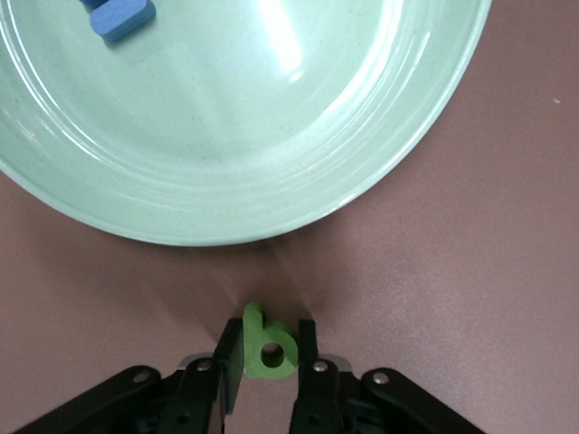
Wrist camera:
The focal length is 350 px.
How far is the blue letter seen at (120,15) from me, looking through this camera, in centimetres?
12.9
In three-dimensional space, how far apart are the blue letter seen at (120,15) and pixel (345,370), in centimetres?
17.1
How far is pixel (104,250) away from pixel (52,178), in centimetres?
3.9
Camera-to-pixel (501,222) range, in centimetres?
14.8
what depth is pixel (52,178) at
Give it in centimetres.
12.7
